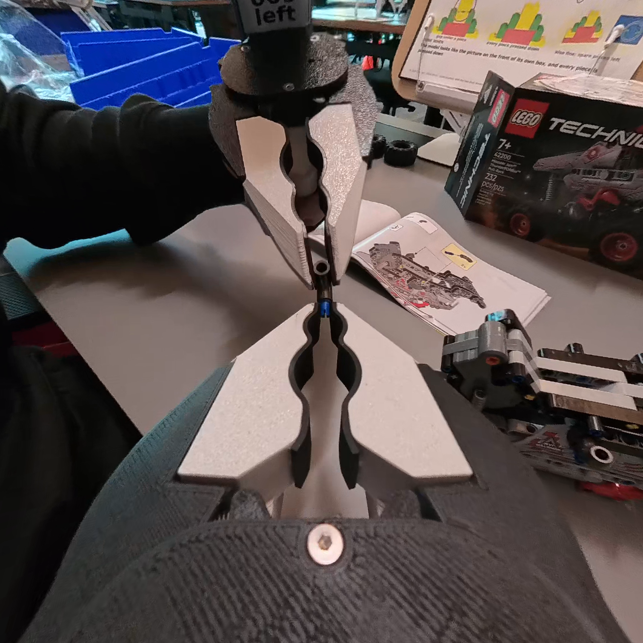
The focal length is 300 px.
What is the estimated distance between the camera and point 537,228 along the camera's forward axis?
1.186 ft

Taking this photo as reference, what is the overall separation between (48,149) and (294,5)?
0.743 feet

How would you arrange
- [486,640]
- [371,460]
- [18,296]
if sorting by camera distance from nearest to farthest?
[486,640] < [371,460] < [18,296]

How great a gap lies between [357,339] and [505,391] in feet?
0.35

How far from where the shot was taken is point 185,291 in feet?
1.01

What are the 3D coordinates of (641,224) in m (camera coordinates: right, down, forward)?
(0.319, -0.097, 0.302)

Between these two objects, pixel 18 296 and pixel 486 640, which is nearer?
pixel 486 640

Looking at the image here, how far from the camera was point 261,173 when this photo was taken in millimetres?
156

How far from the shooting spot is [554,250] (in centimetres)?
36.3

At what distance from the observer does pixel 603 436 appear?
144mm

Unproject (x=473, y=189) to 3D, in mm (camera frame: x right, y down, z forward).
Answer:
(192, -166, 387)

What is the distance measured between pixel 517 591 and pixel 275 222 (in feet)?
0.48

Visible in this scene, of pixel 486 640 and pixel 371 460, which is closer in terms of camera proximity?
pixel 486 640

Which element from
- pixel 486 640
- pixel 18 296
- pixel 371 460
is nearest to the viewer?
pixel 486 640

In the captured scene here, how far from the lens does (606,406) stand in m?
0.15

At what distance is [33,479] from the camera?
17.0 centimetres

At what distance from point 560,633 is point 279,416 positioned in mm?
59

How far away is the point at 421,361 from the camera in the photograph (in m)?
0.25

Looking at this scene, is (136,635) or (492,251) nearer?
(136,635)

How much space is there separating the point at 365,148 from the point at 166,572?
0.18m

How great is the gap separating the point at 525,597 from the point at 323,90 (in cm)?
21.4

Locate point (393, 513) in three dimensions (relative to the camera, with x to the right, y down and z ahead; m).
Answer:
(0.014, 0.036, 0.056)

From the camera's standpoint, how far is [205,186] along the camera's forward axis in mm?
271
